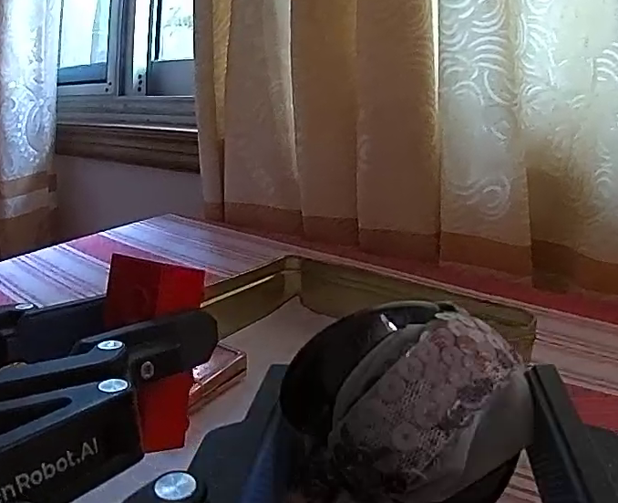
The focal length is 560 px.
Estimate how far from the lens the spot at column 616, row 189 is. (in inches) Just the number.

16.9

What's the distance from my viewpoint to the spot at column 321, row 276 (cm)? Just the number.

42.2

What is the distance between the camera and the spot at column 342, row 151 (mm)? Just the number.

581

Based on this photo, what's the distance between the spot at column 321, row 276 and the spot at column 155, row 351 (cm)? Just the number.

27.1

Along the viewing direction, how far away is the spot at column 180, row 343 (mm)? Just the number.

167

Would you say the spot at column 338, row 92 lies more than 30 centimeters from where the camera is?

yes

